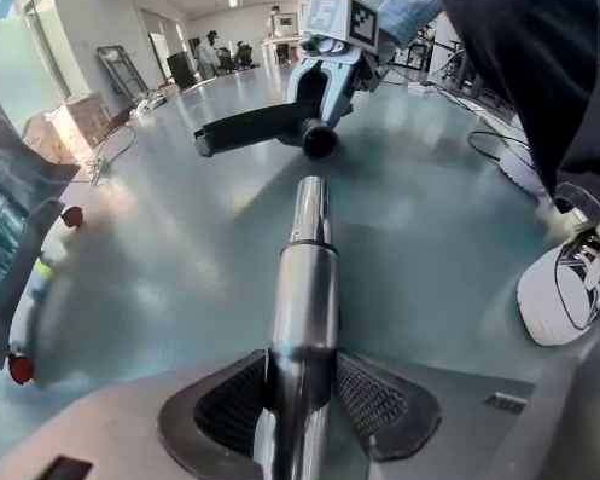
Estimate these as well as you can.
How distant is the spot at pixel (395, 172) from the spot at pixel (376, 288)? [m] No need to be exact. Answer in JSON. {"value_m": 0.17}
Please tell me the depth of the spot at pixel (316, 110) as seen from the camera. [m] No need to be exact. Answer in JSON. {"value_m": 0.23}
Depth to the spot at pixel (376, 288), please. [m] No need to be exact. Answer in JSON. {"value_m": 0.14}
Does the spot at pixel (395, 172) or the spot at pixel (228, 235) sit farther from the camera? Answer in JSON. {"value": "spot at pixel (395, 172)"}
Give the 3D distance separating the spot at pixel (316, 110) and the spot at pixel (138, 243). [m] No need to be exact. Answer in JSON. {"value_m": 0.30}
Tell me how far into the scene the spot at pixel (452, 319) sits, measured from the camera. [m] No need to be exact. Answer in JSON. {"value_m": 0.12}
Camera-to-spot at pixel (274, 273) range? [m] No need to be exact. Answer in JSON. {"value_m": 0.16}
